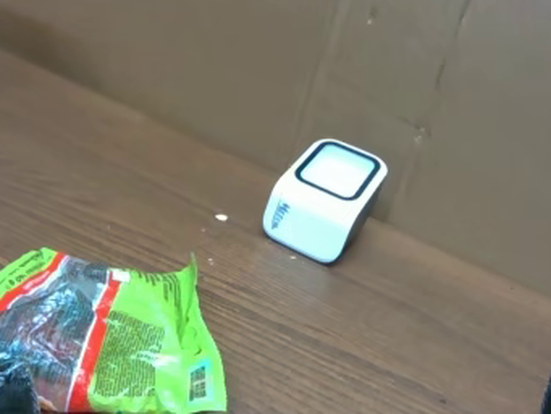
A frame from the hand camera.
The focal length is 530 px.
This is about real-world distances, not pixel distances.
**how far away is the spot at pixel column 181, row 358 from the spot at pixel column 176, row 372**
1.1 cm

**need distance the spot at pixel column 543, row 308 to the spot at pixel column 272, row 340**
33.3 cm

**What's the depth of the spot at pixel column 272, row 340 in this frame?**
40.2 cm

**What is the range offset of the spot at pixel column 543, row 308 behind the spot at pixel column 176, row 372?**
25.1 cm

**Is the spot at pixel column 54, row 329 nearer the camera than the spot at pixel column 207, row 180, or is it the reverse?**
the spot at pixel column 54, row 329

